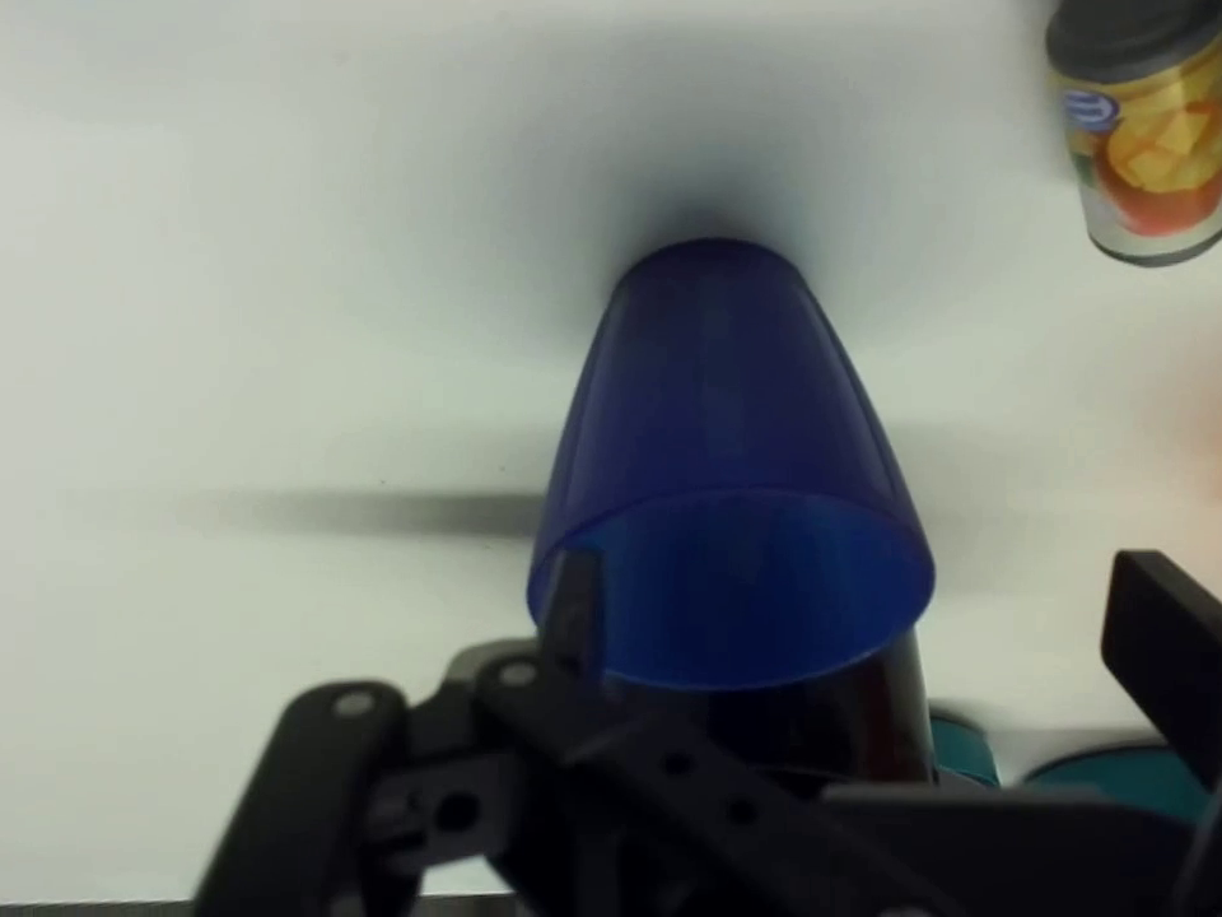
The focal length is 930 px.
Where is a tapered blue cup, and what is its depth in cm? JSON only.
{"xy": [726, 485], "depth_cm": 15.0}
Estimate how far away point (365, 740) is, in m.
0.102
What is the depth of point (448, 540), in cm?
30.9
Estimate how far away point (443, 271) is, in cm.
21.7
